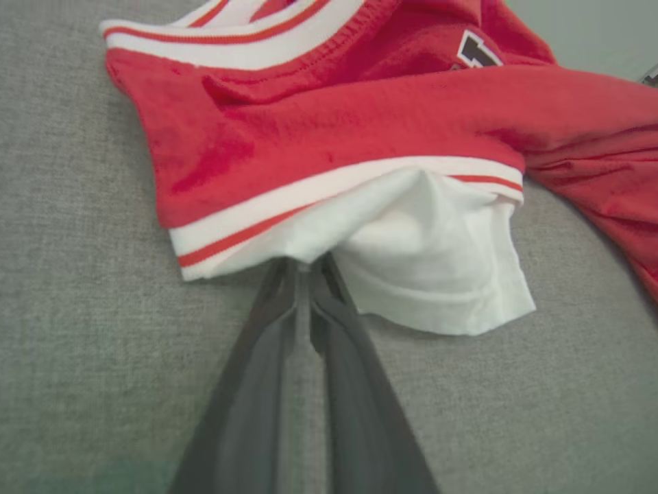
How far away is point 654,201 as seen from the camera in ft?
0.69

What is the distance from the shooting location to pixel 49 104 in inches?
3.89

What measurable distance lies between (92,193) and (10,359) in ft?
0.17

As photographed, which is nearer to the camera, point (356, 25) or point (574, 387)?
point (356, 25)

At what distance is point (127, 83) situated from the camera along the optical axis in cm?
9.3

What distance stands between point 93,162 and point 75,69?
42 mm

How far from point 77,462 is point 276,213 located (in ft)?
0.27

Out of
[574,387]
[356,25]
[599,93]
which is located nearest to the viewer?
[356,25]

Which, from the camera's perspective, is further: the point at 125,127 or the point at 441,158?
the point at 441,158

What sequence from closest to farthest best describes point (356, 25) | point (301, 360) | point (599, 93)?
point (301, 360) < point (356, 25) < point (599, 93)

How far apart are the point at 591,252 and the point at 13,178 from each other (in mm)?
280

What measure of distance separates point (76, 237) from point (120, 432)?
5.5 centimetres

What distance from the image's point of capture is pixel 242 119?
0.11 meters

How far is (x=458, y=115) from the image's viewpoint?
150 millimetres

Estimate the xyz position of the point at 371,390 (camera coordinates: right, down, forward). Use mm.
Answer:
(8, 27, 64)

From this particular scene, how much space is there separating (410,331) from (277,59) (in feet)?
0.38

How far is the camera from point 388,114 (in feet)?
0.44

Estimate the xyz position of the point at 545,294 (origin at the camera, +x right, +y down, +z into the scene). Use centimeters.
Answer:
(10.7, 2.4, 17.6)

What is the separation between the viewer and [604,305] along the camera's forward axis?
199 millimetres

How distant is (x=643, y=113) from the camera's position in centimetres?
19.9

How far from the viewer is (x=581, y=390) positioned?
0.551 feet

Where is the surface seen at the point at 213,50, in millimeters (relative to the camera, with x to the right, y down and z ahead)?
(-42, -73, 117)
